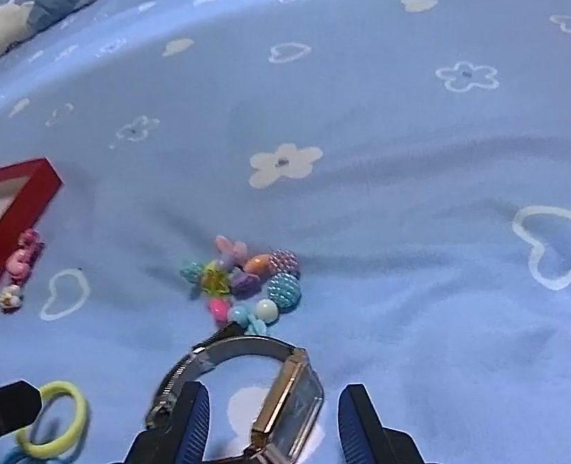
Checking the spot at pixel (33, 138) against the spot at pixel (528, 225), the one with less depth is the spot at pixel (528, 225).
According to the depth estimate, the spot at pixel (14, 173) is 30.9 centimetres from the camera.
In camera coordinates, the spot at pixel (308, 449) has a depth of 12.6 centimetres.
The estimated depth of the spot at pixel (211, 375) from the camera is 15.7 centimetres.
